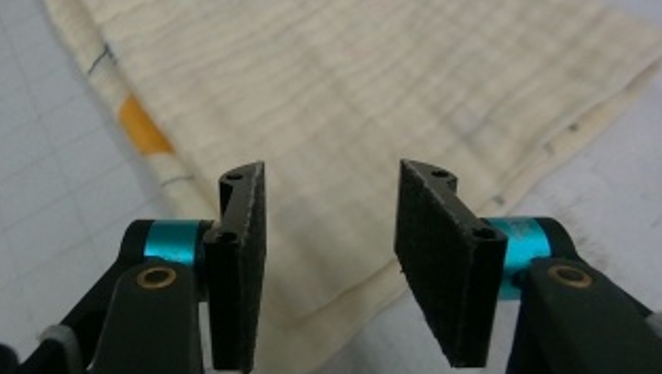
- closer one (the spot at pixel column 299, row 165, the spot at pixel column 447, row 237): spot at pixel column 447, row 237
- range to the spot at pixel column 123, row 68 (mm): 168
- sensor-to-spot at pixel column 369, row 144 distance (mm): 148
